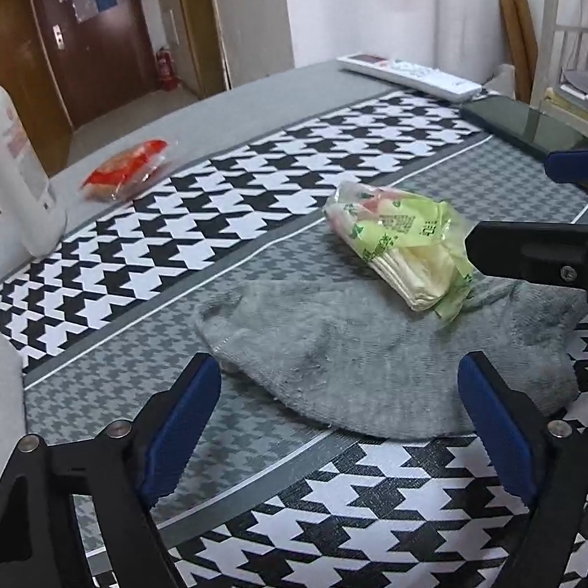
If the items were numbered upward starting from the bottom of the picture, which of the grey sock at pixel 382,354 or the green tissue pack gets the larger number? the green tissue pack
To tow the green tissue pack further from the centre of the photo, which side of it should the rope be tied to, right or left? right
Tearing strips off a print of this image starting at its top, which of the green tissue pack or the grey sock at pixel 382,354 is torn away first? the green tissue pack
